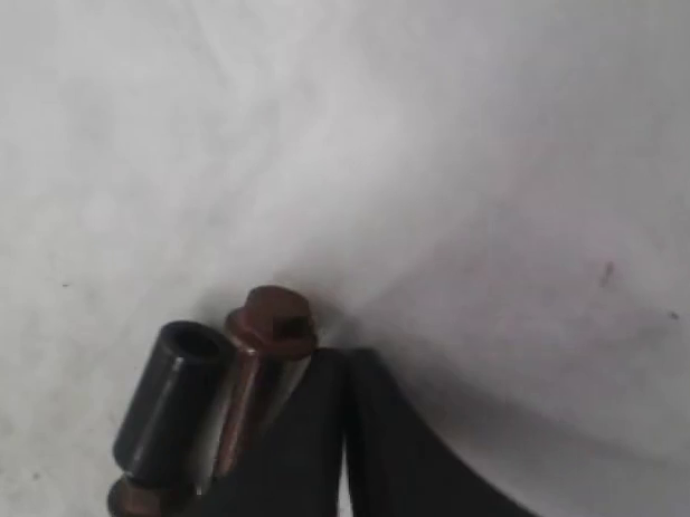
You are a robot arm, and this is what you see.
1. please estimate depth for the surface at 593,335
4.0 in
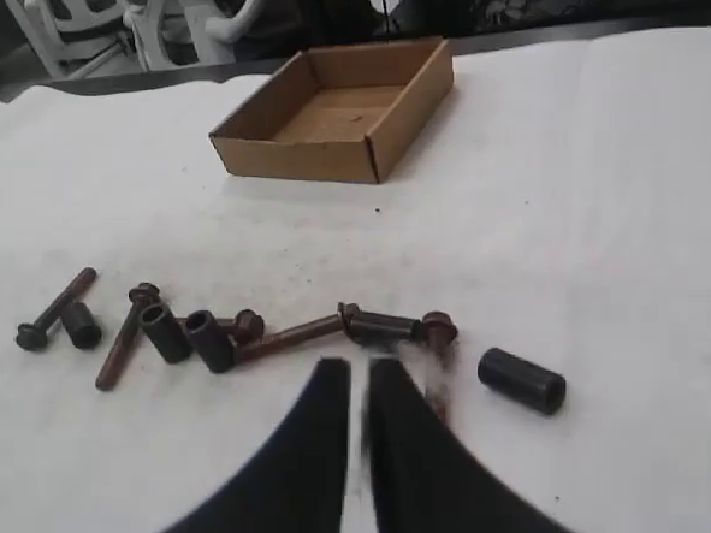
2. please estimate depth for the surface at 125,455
11.7 in
